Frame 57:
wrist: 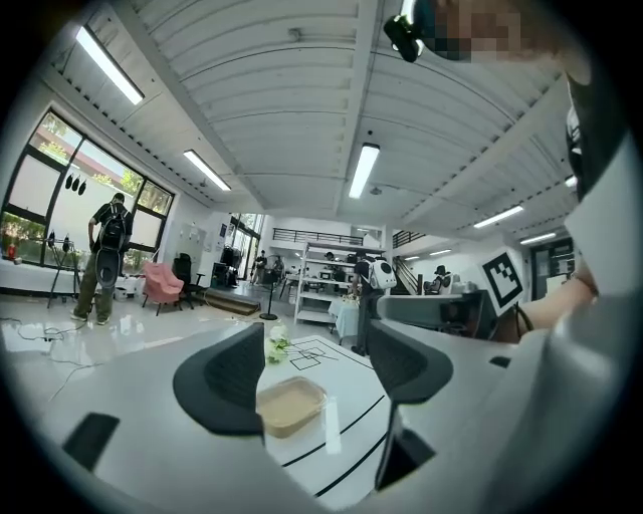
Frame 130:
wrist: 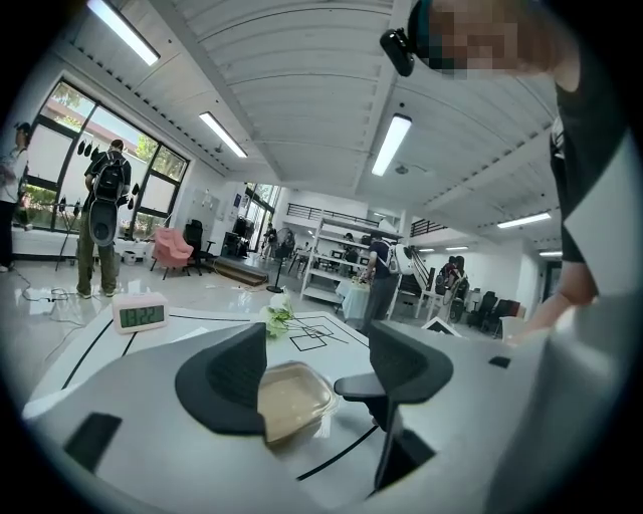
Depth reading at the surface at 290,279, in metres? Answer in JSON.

{"answer_m": 3.64}

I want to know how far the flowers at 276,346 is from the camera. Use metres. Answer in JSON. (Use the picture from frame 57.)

{"answer_m": 0.47}

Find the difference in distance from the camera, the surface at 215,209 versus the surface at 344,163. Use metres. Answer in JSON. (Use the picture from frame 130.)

{"answer_m": 0.77}

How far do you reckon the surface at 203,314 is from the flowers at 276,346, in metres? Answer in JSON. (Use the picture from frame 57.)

{"answer_m": 2.84}

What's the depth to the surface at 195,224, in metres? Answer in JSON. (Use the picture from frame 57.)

{"answer_m": 3.09}

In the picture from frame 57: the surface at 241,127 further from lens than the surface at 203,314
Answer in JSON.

{"answer": false}

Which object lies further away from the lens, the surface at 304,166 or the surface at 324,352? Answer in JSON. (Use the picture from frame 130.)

{"answer": "surface at 304,166"}

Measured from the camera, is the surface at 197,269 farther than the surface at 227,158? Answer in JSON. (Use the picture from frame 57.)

{"answer": true}

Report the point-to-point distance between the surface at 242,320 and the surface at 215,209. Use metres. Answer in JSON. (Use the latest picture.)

{"answer_m": 4.09}

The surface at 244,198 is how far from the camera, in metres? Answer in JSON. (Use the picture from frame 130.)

{"answer_m": 4.54}

